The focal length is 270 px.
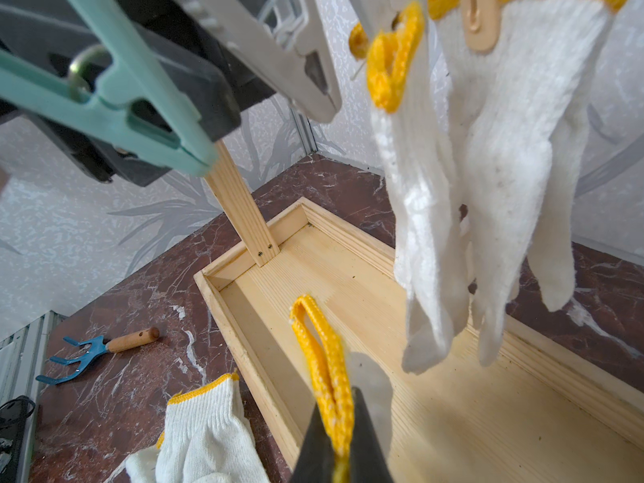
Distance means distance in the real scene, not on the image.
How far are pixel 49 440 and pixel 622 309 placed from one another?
74.7cm

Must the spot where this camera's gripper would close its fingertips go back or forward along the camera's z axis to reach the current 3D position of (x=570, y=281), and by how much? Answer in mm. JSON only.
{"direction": "forward", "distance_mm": 37}

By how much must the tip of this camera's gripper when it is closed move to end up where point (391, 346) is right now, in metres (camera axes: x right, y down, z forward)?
(0.079, 0.069, 0.233)

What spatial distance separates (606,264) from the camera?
31.3cm

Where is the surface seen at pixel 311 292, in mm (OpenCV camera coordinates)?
(-15, 74, 426)

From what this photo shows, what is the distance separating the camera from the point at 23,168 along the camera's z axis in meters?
0.53

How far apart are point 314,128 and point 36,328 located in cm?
76.0

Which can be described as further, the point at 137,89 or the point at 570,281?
the point at 570,281

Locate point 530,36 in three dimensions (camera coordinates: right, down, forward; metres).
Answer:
(0.072, -0.065, 0.089)

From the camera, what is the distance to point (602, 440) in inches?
8.43

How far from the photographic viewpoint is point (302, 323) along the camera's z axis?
111 mm

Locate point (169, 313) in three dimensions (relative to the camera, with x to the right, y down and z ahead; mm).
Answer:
(-272, 121, 504)

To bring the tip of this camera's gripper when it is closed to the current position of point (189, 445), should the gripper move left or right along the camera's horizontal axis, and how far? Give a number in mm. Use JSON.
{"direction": "left", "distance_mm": 140}

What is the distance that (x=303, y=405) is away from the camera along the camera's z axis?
315 millimetres

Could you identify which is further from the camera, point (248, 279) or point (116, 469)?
point (248, 279)

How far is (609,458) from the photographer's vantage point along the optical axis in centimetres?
20.7

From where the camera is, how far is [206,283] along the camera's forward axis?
17.53 inches

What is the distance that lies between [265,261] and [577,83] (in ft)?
1.53

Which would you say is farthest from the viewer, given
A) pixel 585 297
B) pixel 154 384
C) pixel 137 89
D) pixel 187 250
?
pixel 187 250

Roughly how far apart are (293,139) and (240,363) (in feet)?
2.06

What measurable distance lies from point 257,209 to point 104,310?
0.40 m

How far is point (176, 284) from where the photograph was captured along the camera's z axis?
0.56m

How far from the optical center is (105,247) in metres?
0.65

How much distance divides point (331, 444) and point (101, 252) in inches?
30.13

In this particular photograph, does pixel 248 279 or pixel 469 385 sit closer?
pixel 469 385

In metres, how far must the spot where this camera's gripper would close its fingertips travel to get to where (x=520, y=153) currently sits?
0.11

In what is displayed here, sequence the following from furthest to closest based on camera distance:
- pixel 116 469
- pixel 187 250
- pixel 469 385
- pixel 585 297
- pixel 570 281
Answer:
1. pixel 187 250
2. pixel 116 469
3. pixel 585 297
4. pixel 469 385
5. pixel 570 281
